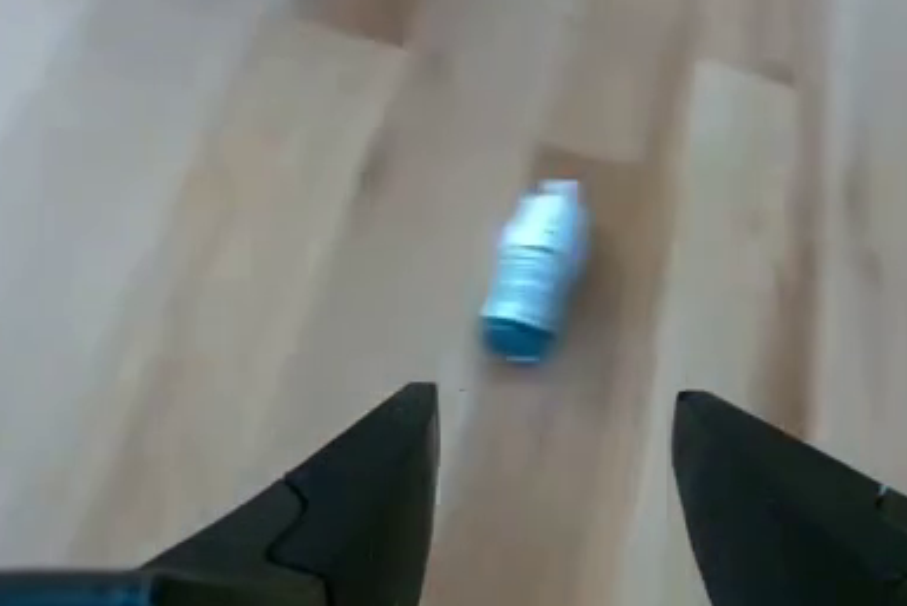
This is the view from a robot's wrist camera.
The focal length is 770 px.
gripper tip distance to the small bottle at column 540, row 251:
3.4in.
